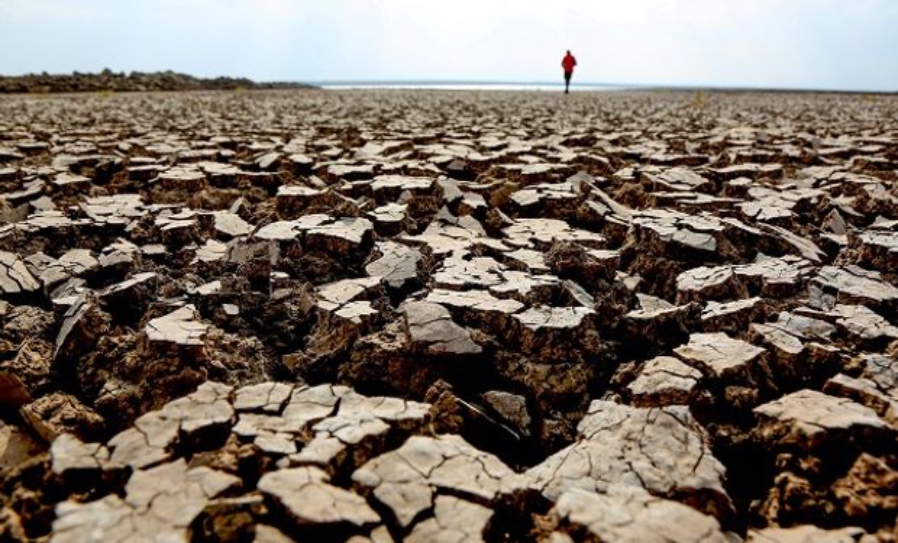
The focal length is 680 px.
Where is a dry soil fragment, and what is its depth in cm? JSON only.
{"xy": [638, 456], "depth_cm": 49.2}
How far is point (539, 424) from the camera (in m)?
0.58
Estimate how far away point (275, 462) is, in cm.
46.4
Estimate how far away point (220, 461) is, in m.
0.46
